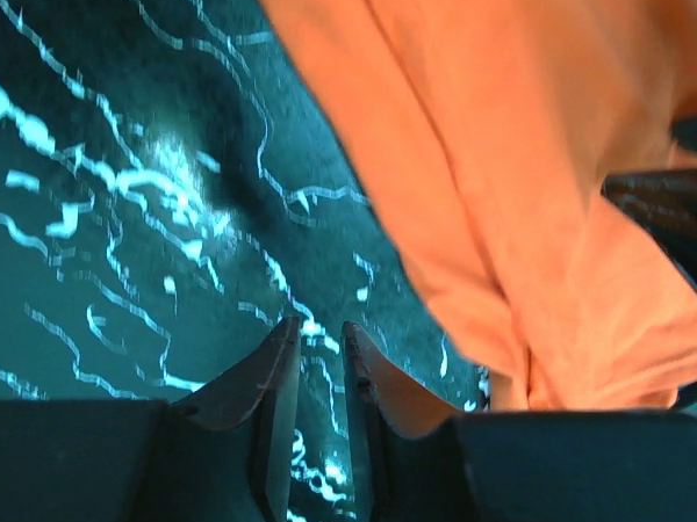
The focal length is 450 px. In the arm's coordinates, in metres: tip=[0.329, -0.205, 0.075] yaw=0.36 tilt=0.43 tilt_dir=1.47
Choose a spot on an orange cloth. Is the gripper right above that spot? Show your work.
Orange cloth: at (483, 113)
Going straight down, the gripper lands at: (294, 252)
Offset right in the image ≈ 0.073 m
Offset up in the image ≈ 0.061 m
Image right, in the arm's axes = (cos(yaw), sin(yaw)) = (cos(0.36), sin(0.36)) = (0.936, 0.352)
Image up, in the arm's axes = (-sin(yaw), cos(yaw)) = (-0.352, 0.936)
Move = offset right * image right + offset up * image up = 0.073 * (0.936, 0.352) + 0.061 * (-0.352, 0.936) = (0.047, 0.083) m
Target = tip + move = (0.329, -0.205) + (0.047, 0.083) = (0.376, -0.122) m
Length of the move = sqrt(0.047^2 + 0.083^2) = 0.095 m
Lined up (within 0.02 m)? 0.095 >= 0.02, so no
